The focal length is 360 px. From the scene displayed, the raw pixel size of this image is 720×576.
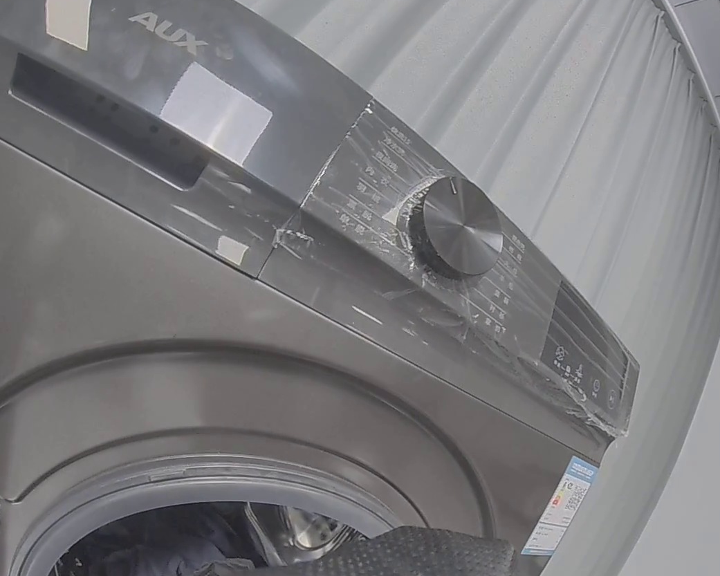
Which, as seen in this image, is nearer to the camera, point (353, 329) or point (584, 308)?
point (353, 329)

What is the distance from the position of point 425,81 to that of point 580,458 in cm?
86.0

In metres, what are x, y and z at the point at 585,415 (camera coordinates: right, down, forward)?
(0.199, 0.108, 0.262)

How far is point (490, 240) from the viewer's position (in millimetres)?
209

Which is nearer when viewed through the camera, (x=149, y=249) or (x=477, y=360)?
(x=149, y=249)

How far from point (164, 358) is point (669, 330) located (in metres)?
1.905

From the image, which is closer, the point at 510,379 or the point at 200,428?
the point at 200,428

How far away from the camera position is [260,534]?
462mm

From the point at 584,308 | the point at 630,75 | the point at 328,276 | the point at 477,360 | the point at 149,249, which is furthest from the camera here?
the point at 630,75

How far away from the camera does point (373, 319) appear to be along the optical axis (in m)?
0.198

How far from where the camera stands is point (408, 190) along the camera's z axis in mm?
206

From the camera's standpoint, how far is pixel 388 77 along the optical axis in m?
0.797

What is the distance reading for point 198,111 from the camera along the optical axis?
160mm

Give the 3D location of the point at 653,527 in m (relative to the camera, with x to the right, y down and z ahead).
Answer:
(1.723, 1.373, 1.345)

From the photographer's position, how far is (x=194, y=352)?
175mm

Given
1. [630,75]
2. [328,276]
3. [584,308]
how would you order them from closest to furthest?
[328,276], [584,308], [630,75]

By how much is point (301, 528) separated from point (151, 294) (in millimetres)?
504

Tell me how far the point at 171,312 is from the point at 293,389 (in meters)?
0.075

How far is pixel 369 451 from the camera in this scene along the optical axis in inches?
8.30

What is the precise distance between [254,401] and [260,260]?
7.5cm

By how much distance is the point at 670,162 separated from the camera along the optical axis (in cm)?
126.2

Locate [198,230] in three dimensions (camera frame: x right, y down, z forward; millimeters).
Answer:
(-76, -28, 168)

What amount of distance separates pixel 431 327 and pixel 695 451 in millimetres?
2459
